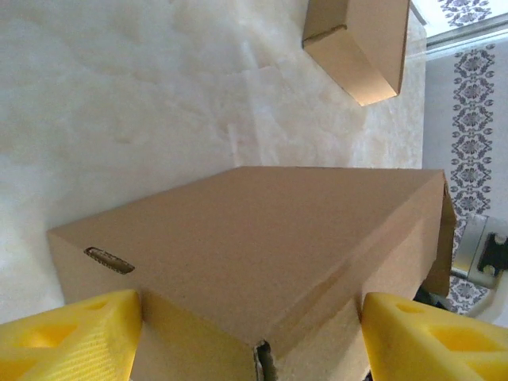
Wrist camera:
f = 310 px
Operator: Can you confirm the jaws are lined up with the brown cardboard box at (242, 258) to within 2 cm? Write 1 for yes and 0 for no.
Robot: 1
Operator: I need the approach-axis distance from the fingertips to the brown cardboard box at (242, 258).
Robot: 1.5 cm.
